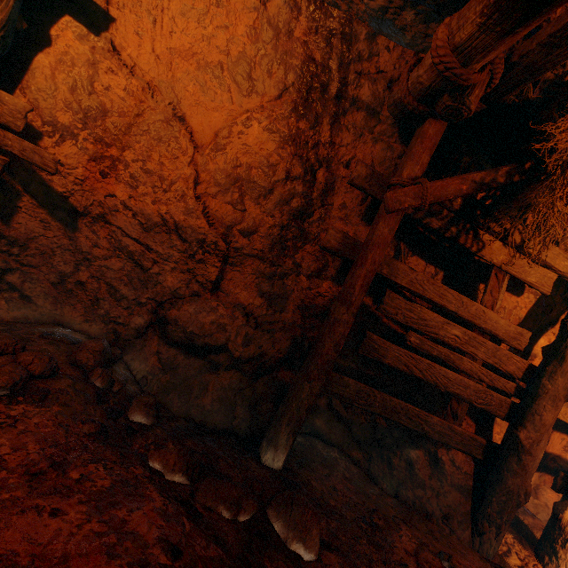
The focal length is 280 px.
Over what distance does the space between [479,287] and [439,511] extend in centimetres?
257

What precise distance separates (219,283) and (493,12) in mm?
2963

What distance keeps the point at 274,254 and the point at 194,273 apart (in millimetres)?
914

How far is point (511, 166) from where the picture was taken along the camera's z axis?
2.67 meters

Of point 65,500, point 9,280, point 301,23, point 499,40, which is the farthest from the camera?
point 301,23

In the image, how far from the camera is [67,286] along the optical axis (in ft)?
10.00

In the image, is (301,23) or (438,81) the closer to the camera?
(438,81)

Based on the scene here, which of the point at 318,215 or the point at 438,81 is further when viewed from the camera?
the point at 318,215

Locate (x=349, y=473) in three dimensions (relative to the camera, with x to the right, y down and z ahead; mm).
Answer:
(769, 2234, 3348)

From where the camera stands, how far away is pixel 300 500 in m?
2.25

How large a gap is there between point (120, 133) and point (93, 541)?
129 inches

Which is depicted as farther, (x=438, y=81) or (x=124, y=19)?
(x=124, y=19)

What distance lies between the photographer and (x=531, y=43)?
226 centimetres

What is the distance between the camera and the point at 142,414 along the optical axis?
2.51 meters

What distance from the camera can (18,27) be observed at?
2.33m

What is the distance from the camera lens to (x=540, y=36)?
2.18 m

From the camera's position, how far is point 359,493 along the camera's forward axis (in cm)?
298

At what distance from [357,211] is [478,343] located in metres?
2.01

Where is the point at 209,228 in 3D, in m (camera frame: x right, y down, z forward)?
(-0.78, -0.58, 2.98)

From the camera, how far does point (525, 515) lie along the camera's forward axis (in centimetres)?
403

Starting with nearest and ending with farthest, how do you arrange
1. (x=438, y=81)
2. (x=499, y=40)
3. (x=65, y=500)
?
(x=65, y=500) < (x=499, y=40) < (x=438, y=81)

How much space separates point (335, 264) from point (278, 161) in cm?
129

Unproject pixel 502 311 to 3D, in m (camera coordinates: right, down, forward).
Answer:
(2.65, 0.33, 3.44)
